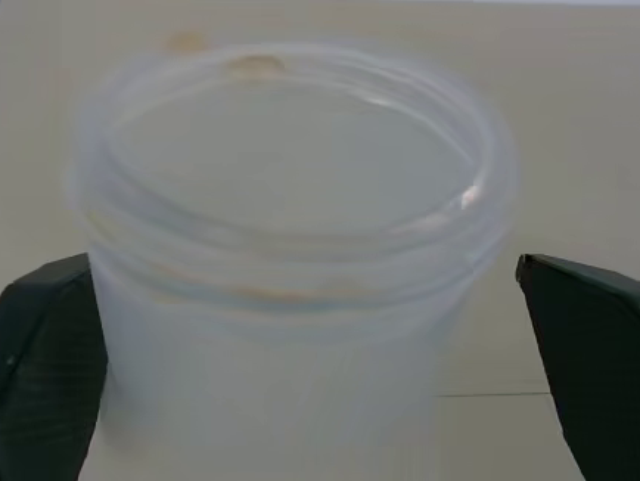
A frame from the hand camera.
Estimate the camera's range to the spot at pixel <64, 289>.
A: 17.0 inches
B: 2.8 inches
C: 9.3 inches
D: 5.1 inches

B

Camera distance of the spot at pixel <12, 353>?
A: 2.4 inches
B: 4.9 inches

A

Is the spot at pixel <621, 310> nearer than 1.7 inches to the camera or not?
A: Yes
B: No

B

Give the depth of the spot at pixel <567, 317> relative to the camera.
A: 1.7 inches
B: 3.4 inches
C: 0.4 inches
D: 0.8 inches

B

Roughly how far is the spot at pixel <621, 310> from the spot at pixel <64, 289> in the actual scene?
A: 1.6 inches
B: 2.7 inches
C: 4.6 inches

B

